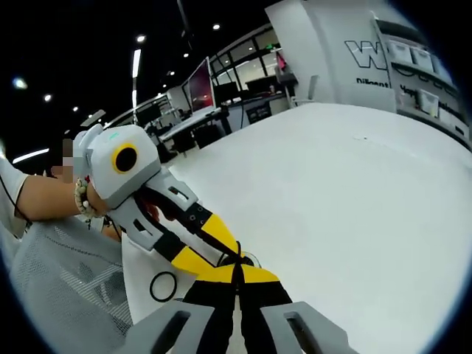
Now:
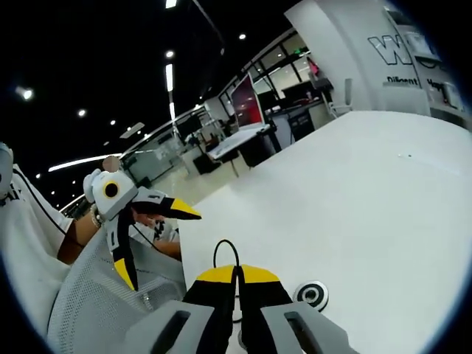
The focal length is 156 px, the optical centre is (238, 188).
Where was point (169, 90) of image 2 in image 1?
[134, 76]
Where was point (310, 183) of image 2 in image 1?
[254, 160]
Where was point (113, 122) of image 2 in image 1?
[75, 109]
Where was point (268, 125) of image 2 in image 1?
[219, 109]
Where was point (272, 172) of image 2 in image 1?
[218, 153]
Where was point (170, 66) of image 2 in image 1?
[139, 51]
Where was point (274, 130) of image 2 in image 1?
[226, 115]
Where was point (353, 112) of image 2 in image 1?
[313, 103]
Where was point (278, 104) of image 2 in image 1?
[239, 95]
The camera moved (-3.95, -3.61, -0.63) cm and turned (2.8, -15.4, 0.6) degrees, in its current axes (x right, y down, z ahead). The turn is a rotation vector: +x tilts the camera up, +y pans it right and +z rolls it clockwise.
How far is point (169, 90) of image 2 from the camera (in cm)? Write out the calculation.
Same point in image 1: (134, 76)
Lens distortion: too large to triangulate
Depth by eye ≈ 283.9 cm
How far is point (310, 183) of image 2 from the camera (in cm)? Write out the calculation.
Same point in image 1: (254, 160)
Lens distortion: too large to triangulate
Depth by eye ≈ 33.2 cm
